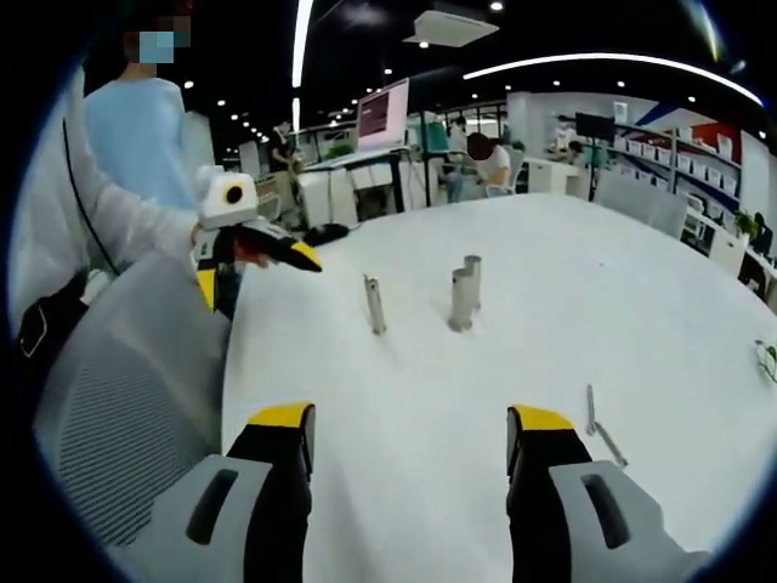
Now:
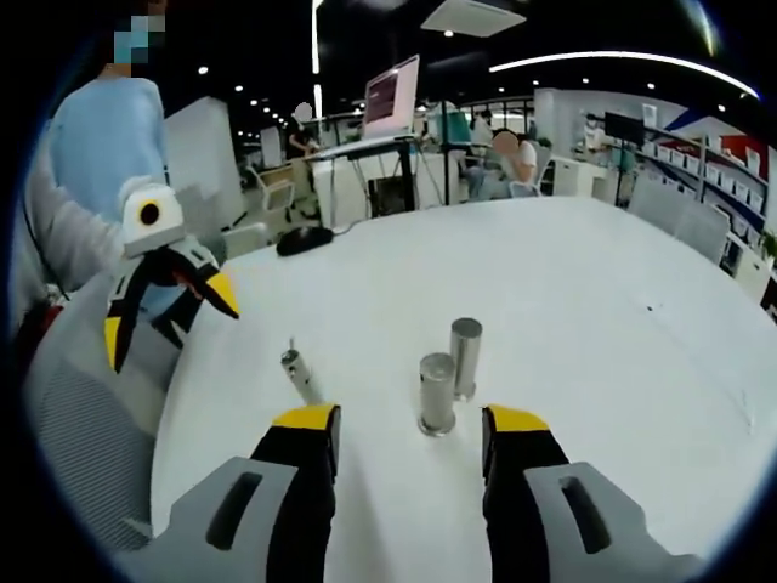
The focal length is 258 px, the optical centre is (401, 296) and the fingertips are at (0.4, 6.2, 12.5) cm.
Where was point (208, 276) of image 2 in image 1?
[290, 244]
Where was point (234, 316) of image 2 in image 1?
[318, 270]
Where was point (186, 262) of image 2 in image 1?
[264, 236]
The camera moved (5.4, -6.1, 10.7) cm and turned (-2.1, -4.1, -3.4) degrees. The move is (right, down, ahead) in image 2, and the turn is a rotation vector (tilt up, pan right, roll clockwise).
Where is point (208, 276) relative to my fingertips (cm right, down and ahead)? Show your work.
Same point in image 1: (290, 244)
Lens distortion: too large to triangulate
Depth ~ 18.1 cm
Right of the camera ~ -17.1 cm
Down from the camera ~ -1.8 cm
From the fingertips = (right, down, depth) - fingertips = (-17.1, -1.8, 18.1) - (0.4, 6.2, 12.5) = (-17.5, -8.0, 5.6) cm
Is that point where the fingertips would close? no
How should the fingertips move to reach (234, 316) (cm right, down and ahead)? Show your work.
Same point in image 1: (318, 270)
Lens distortion: too large to triangulate
Depth ~ 18.0 cm
Right of the camera ~ -13.7 cm
Down from the camera ~ 1.7 cm
From the fingertips = (right, down, depth) - fingertips = (-13.7, 1.7, 18.0) - (0.4, 6.2, 12.5) = (-14.1, -4.5, 5.5) cm
Is that point where the fingertips would close? no
